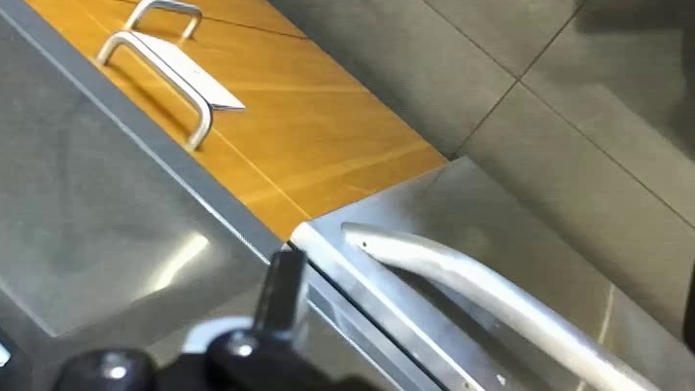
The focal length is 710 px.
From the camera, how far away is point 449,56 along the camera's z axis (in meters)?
1.258

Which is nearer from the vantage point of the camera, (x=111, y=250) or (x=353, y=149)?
(x=111, y=250)

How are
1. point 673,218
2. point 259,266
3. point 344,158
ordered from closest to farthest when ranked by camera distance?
point 259,266 → point 344,158 → point 673,218

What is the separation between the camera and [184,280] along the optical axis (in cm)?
40.9

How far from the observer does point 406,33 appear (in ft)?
4.198

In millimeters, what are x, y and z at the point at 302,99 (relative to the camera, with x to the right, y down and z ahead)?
(-52, -113, 846)

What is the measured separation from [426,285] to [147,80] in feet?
0.834

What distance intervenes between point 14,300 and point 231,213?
156 millimetres

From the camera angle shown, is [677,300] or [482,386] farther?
[677,300]

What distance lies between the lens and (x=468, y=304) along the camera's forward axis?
483 mm

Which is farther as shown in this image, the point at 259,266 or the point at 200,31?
the point at 200,31

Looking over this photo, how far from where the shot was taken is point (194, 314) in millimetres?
411

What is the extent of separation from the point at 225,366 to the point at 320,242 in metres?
0.316

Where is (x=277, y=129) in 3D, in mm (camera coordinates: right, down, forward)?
(-67, -63, 687)

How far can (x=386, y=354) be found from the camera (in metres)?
0.388

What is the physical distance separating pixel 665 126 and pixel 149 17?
863mm

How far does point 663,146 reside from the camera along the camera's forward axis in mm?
1166

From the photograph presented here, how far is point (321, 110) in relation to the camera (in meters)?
0.867

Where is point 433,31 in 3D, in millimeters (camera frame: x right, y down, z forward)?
(152, -290, 1264)

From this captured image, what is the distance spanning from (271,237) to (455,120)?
35.47 inches

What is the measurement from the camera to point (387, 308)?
1.339 feet

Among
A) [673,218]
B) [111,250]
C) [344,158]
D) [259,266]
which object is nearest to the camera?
[259,266]

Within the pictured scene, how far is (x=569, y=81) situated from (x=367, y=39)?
36.5cm
